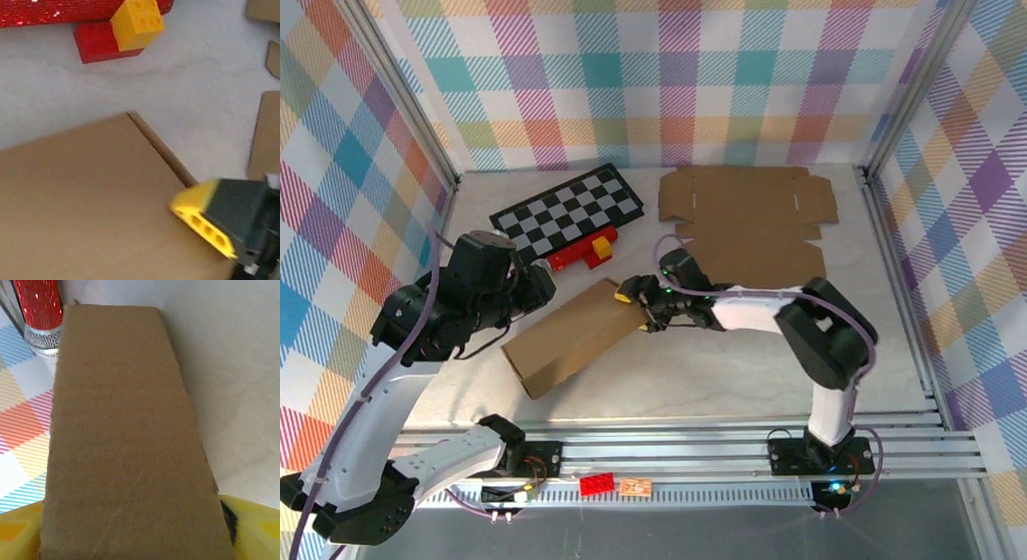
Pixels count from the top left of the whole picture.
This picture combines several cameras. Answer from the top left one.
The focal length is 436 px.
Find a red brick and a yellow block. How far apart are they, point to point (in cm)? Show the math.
Red brick: at (101, 44), depth ≈ 41.0 cm
Yellow block: at (136, 19), depth ≈ 38.6 cm
Offset across the image ≈ 3.6 cm
Depth offset = 41.0 - 38.6 = 2.4 cm
Total distance = √(offset across the image² + depth offset²) = √(3.6² + 2.4²) = 4.3 cm
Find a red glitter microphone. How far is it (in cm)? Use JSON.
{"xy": [73, 0], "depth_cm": 38.4}
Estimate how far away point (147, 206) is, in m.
0.33
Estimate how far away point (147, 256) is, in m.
0.30
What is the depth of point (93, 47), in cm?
40.7
